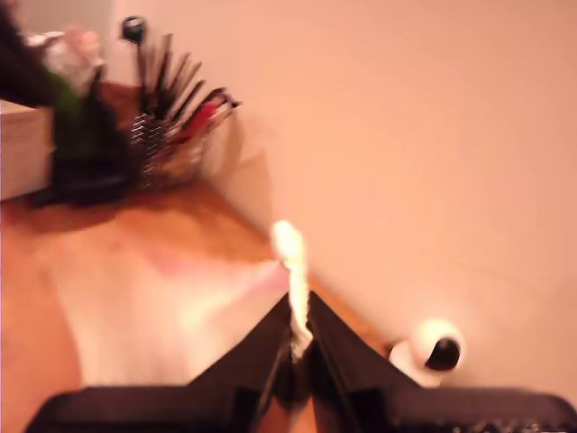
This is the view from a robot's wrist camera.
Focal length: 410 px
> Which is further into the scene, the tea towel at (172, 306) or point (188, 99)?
point (188, 99)
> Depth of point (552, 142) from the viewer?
498 mm
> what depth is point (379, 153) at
643 mm
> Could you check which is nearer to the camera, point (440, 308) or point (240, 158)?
point (440, 308)
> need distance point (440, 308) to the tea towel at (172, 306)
410 mm
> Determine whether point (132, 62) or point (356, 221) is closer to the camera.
point (356, 221)
